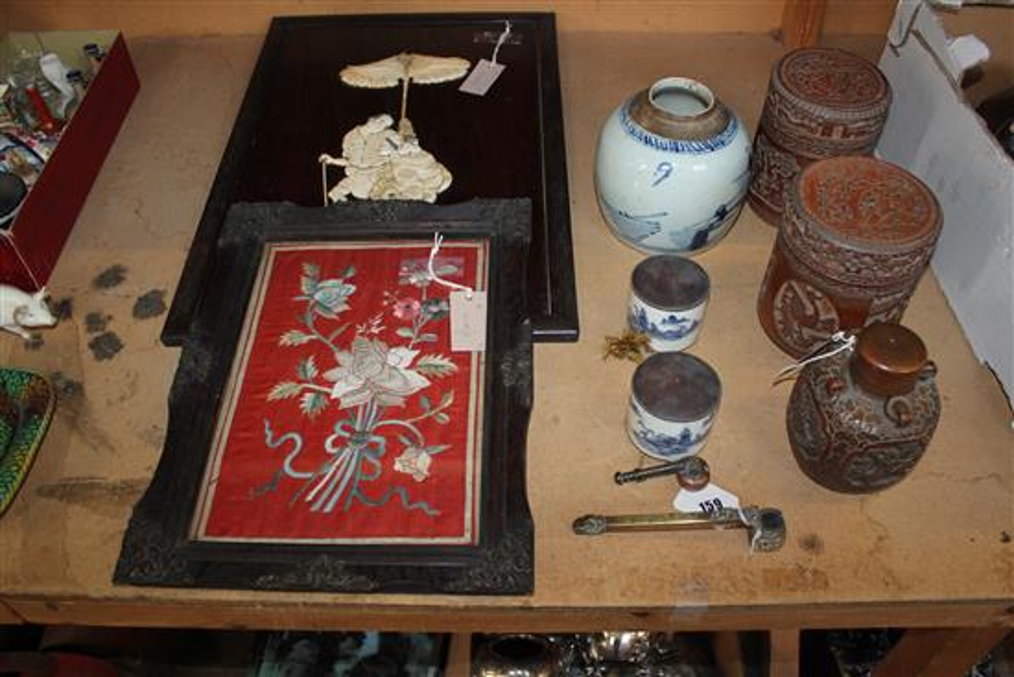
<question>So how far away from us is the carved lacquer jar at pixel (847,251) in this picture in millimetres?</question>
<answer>Roughly 1014 mm</answer>
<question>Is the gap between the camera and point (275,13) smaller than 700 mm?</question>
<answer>No</answer>
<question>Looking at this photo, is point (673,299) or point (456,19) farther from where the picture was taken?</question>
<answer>Point (456,19)</answer>
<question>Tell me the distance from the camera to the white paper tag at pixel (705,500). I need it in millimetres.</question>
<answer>Roughly 1031 mm</answer>
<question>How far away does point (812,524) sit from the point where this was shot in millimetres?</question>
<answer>Roughly 1023 mm</answer>
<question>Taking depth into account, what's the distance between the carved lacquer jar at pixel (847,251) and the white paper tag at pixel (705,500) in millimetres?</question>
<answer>Roughly 219 mm</answer>
